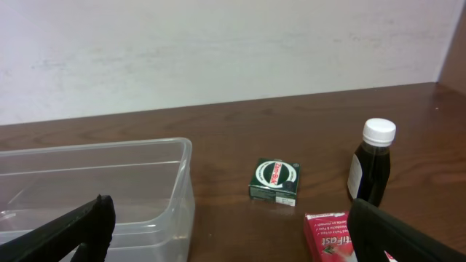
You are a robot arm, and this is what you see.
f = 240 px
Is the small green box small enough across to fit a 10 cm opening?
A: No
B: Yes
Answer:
B
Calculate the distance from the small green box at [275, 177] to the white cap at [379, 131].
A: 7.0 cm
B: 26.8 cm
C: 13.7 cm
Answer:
C
